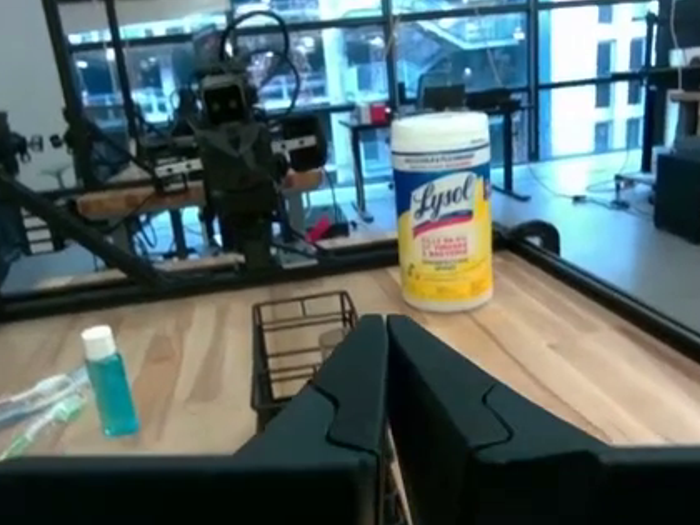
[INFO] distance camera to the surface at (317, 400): 70 mm.
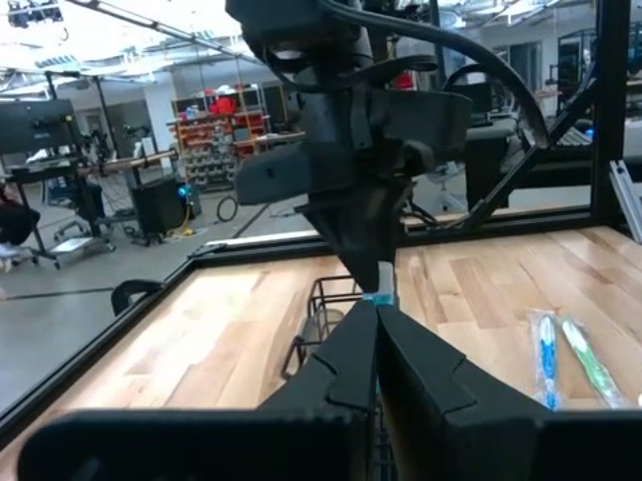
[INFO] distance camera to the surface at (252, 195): 255 mm.
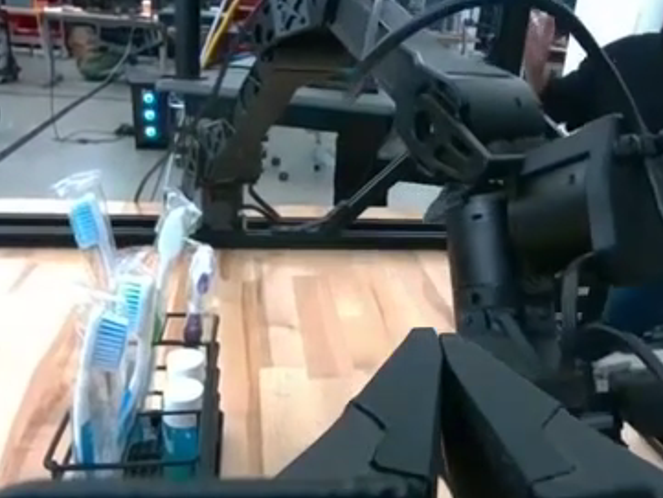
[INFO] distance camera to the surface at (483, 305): 321 mm.
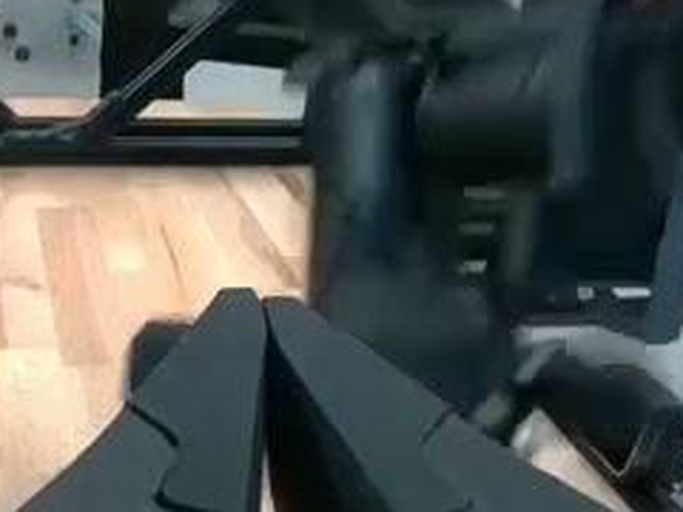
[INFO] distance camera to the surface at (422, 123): 338 mm.
